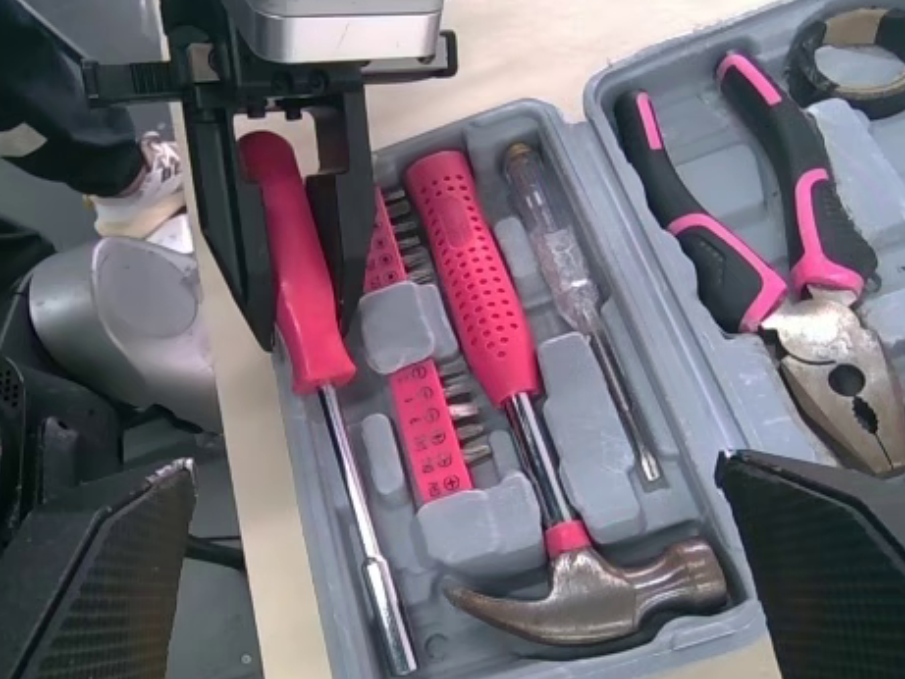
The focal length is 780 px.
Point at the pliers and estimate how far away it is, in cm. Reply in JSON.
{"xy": [841, 379], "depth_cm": 21.5}
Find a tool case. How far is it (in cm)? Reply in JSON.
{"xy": [709, 391], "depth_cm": 22.3}
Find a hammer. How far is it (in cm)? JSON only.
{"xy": [601, 601], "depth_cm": 20.9}
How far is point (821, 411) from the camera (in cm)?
21.3
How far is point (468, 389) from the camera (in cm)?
24.7
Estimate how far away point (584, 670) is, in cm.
20.0
